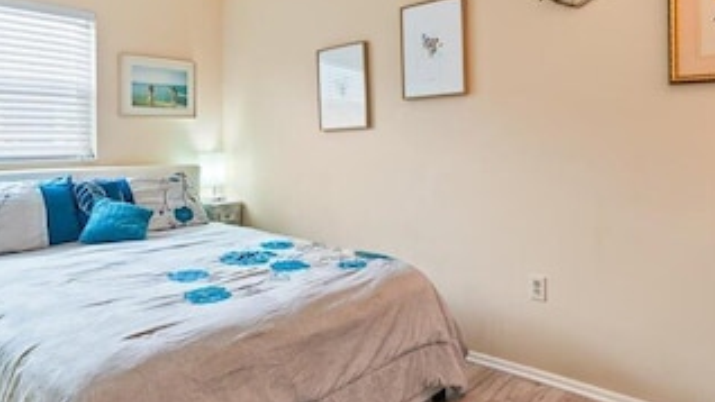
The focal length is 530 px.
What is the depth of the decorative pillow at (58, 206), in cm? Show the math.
Edges: (56, 177), (68, 243)
Real size ≈ 37.1 cm
Size in the image = √((68 - 56)² + (243 - 177)²) = 67 px
Distance = focal length × real size / size in the image = 530 × 37.1 / 67 = 293.5 cm
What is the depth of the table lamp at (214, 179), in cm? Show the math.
Edges: (212, 150), (215, 202)
Real size ≈ 41.5 cm
Size in the image = √((215 - 212)² + (202 - 150)²) = 52 px
Distance = focal length × real size / size in the image = 530 × 41.5 / 52 = 423.0 cm
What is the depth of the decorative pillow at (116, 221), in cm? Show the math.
Edges: (85, 223), (150, 223)
Real size ≈ 36.1 cm
Size in the image = 150 - 85 = 65 px
Distance = focal length × real size / size in the image = 530 × 36.1 / 65 = 294.4 cm
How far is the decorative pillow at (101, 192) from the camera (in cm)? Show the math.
Edges: (73, 199), (134, 199)
Real size ≈ 35.6 cm
Size in the image = 134 - 73 = 61 px
Distance = focal length × real size / size in the image = 530 × 35.6 / 61 = 309.3 cm
